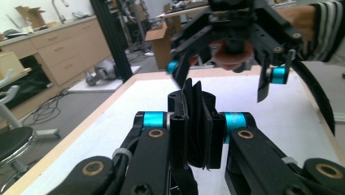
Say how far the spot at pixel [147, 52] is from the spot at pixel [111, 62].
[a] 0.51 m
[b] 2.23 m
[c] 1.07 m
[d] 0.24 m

c

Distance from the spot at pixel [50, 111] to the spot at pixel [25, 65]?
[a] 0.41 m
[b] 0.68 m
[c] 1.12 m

b

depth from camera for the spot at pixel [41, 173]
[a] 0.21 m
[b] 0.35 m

b

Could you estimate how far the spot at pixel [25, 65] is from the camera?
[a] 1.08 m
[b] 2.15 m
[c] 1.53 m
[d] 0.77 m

b

